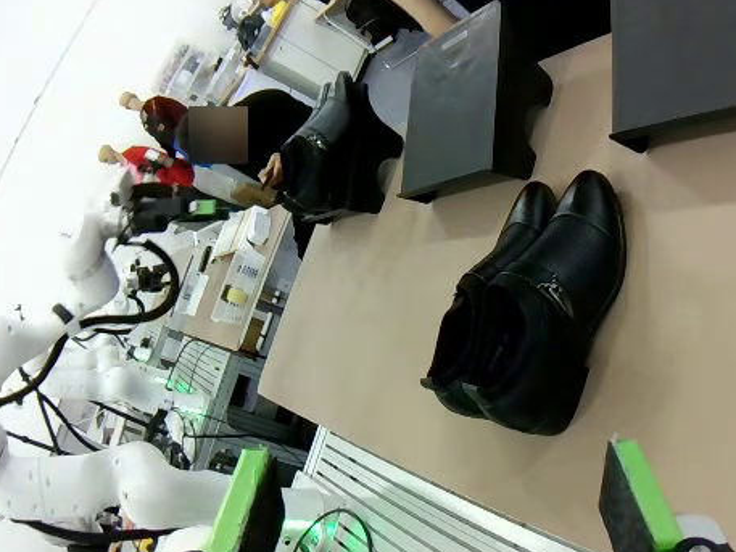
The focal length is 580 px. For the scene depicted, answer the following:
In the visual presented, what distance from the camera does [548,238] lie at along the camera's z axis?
0.533m

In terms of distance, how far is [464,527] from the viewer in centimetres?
75.0

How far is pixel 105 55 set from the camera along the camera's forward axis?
4.645 meters

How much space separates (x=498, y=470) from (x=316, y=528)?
58.9 centimetres

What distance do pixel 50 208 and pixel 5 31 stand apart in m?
1.687

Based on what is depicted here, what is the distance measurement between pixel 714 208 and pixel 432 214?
1.566 ft

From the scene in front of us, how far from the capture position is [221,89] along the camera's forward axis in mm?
4995

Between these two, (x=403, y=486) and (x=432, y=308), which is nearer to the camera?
(x=432, y=308)

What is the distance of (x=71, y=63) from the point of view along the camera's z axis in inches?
177.71

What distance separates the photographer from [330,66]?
3922 millimetres

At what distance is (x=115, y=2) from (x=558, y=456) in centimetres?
548.1

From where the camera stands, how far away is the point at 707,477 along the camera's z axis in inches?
14.19

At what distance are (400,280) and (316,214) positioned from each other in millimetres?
300

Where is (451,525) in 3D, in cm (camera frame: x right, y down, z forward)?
(11.4, 35.3, 77.1)

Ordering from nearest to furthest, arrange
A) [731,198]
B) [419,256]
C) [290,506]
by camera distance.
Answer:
[731,198] < [419,256] < [290,506]

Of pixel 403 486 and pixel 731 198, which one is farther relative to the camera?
pixel 403 486

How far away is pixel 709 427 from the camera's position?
37.7cm

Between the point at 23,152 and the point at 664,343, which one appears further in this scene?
the point at 23,152

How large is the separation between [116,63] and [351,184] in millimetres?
4646

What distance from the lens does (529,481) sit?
512mm

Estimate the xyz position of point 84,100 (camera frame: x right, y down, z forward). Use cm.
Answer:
(-252.2, -155.4, 461.4)

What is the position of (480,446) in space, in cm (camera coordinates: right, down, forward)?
(11.7, 17.9, 58.9)

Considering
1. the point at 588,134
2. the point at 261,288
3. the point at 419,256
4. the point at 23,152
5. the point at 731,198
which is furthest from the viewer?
the point at 23,152
